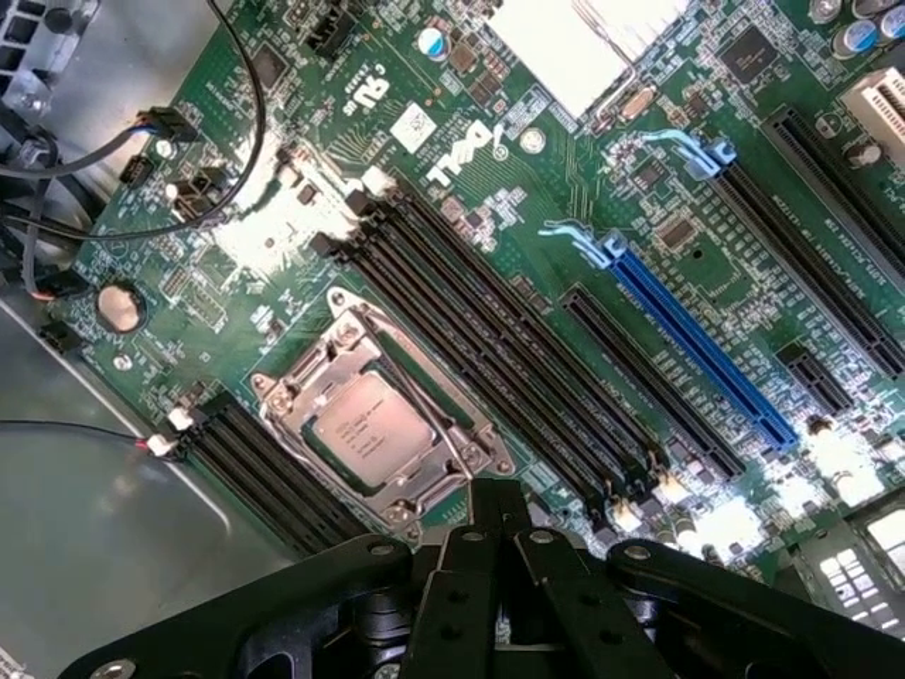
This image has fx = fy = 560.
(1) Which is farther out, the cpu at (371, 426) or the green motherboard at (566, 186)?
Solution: The farther one is the cpu.
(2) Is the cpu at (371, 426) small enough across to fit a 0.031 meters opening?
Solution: no
